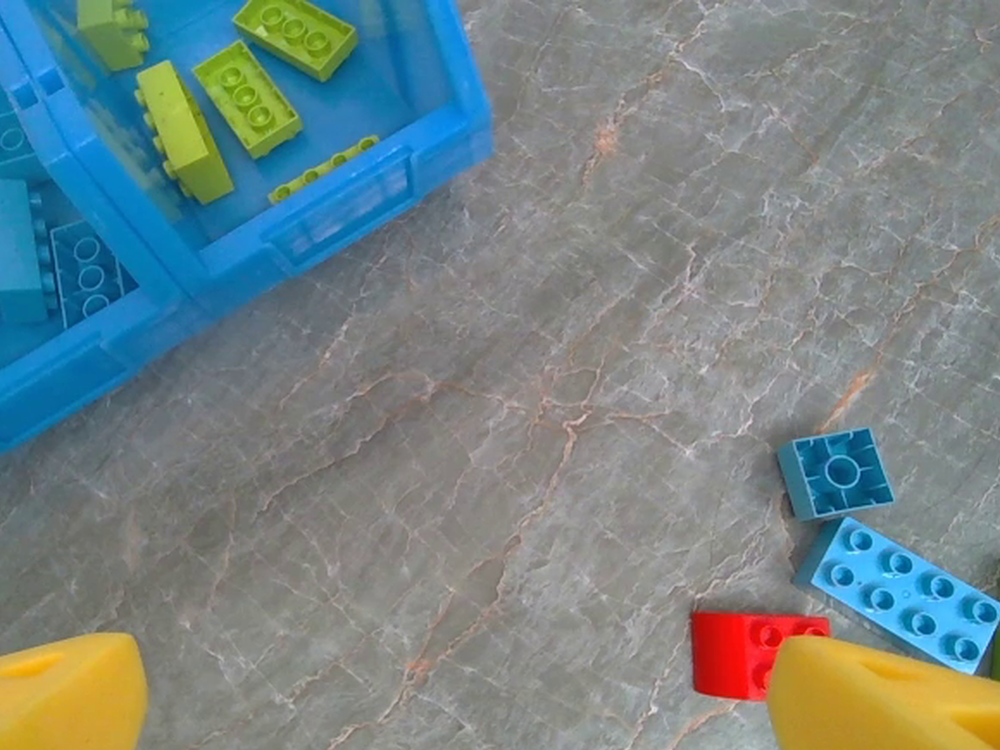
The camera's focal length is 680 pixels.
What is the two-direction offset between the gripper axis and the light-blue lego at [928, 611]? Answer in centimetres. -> 18.1 to the right, 10.7 down
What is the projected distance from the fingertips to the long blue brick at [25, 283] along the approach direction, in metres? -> 0.239
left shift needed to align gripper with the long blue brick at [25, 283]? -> yes
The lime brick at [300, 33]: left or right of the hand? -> left
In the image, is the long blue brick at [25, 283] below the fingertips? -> no
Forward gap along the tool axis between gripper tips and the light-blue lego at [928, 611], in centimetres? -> 13.2
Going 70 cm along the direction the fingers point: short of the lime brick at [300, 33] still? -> no
